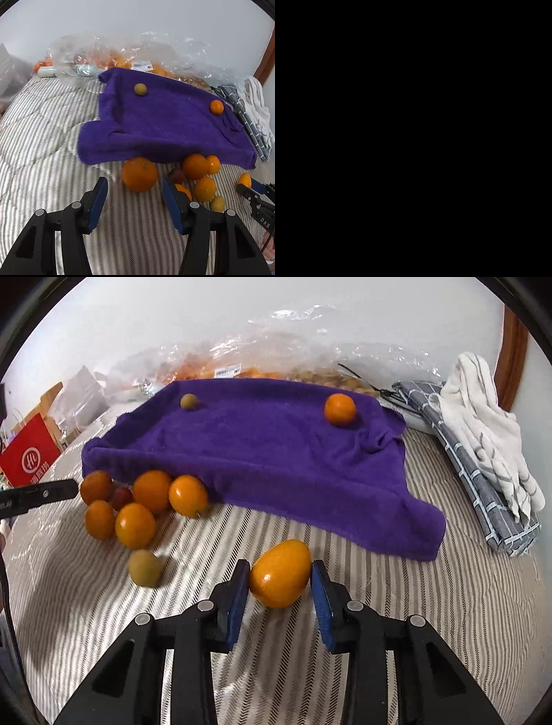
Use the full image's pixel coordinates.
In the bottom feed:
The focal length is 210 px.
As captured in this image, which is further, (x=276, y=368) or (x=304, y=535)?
(x=276, y=368)

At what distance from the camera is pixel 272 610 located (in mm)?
120

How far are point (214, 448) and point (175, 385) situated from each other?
0.20m

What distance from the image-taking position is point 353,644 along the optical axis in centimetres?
6.3

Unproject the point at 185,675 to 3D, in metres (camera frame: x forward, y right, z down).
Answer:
(0.042, -0.027, 0.046)

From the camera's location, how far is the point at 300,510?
156mm

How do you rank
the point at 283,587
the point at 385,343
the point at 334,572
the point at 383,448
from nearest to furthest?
the point at 283,587 < the point at 334,572 < the point at 383,448 < the point at 385,343

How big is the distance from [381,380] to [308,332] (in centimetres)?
16.2

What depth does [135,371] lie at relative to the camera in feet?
1.01

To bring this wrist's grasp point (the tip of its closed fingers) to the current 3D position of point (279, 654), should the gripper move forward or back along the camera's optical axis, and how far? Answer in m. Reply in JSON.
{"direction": "back", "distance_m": 0.027}

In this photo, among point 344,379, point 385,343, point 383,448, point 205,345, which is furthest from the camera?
point 205,345

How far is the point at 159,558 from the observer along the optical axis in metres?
0.14

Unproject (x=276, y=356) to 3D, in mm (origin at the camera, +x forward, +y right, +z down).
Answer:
(314, -7, -282)

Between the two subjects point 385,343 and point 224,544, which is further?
point 385,343

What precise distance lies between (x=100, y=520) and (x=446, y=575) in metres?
0.29

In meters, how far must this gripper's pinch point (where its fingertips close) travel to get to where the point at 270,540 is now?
0.03

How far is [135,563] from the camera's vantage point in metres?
0.11

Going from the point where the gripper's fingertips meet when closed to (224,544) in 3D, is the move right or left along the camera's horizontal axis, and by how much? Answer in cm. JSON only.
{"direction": "left", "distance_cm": 4.1}

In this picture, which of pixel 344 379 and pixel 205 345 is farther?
pixel 205 345

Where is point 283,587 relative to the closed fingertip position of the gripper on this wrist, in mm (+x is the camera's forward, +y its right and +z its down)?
(-30, 0, 1)

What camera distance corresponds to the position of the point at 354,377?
30.9 cm

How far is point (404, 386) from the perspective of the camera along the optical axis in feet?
0.87

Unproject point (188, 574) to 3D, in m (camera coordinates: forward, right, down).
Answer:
(0.132, -0.063, 0.043)

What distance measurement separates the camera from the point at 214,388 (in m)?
0.28

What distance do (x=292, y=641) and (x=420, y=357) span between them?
16.17 inches

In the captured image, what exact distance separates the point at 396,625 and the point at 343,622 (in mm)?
23

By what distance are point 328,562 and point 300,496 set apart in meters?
0.05
